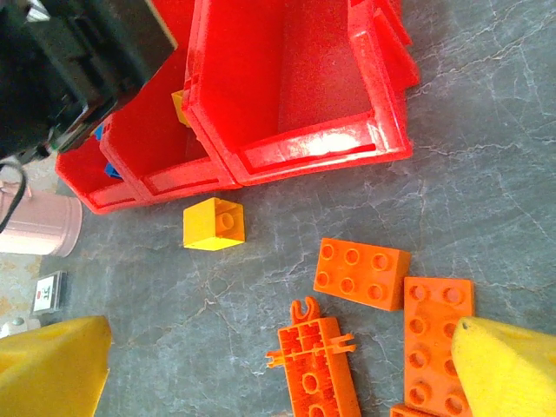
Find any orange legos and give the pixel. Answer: x=360, y=274
